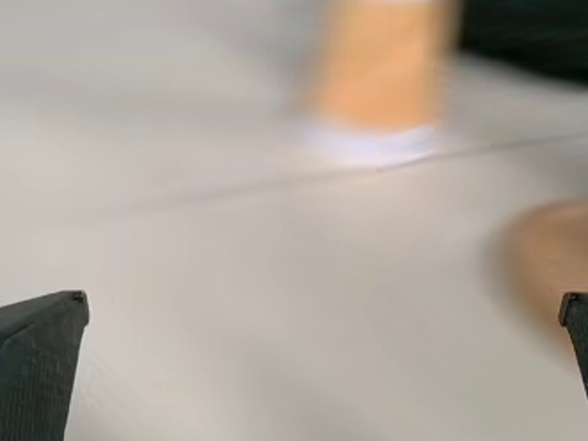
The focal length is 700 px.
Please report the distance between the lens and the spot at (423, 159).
36.3 cm
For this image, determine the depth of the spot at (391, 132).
35.7 cm
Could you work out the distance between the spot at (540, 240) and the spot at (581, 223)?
2.7 cm
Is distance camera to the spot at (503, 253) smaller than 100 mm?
no
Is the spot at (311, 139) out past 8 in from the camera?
yes
